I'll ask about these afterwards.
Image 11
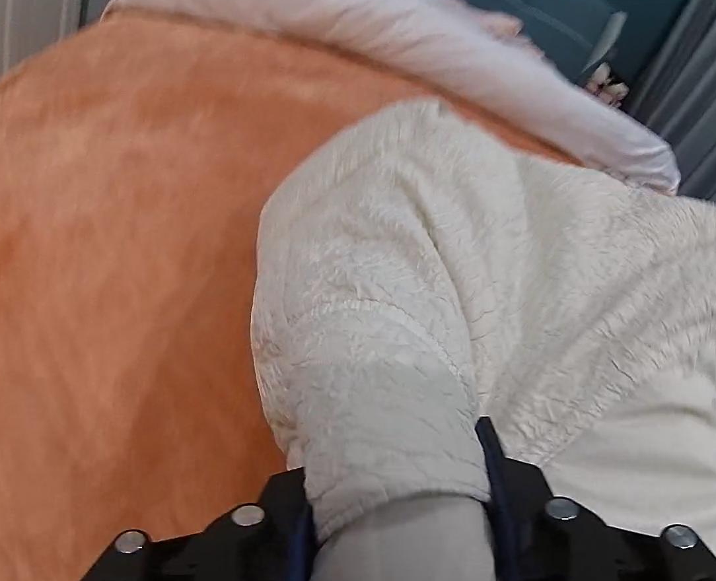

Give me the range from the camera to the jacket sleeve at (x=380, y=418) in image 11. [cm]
9.8
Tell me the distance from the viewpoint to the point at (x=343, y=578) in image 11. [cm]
6.8
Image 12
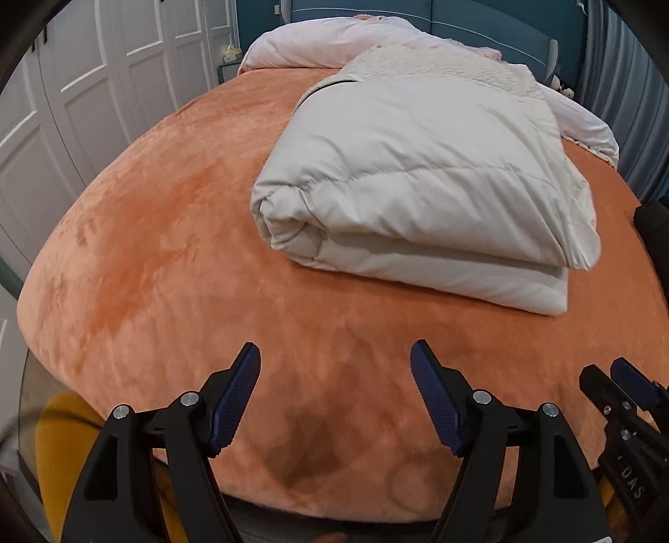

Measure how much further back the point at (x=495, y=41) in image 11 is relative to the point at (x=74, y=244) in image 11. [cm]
55.5
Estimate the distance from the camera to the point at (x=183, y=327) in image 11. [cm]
26.6
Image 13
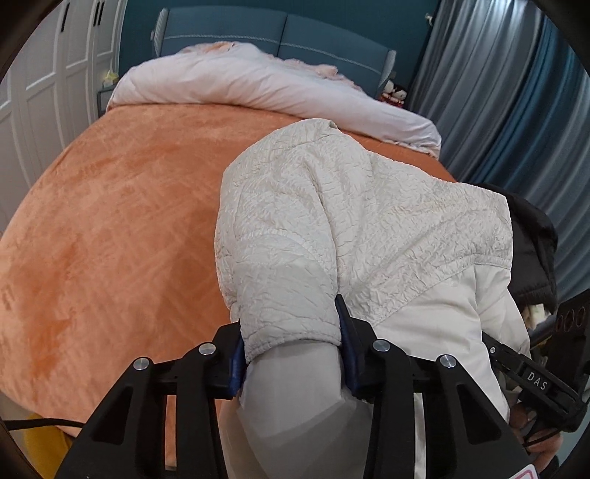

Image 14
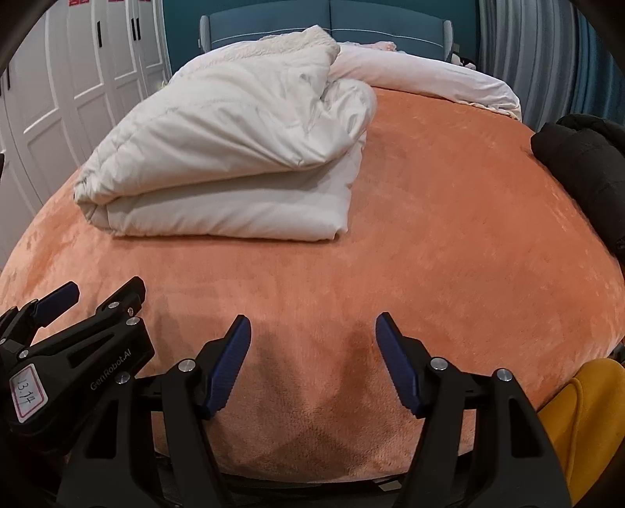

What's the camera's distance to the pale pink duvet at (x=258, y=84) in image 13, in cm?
72.1
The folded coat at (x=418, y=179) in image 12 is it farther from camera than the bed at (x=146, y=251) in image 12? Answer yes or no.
No
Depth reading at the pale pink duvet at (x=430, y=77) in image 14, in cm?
64.4
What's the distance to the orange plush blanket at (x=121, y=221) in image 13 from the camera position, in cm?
31.3
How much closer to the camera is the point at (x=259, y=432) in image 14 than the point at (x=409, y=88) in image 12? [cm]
3.9
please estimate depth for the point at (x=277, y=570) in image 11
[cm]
6.4
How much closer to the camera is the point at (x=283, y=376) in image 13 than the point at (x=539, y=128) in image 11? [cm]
80.4
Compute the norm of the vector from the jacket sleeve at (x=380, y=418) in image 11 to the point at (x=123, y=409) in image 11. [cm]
19.2
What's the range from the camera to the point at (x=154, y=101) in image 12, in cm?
83.2
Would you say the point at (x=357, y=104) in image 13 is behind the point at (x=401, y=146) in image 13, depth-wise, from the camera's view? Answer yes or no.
No
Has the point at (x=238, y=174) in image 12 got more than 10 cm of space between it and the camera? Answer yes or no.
Yes
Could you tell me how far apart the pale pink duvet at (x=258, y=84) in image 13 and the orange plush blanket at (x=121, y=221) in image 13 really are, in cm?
73.8
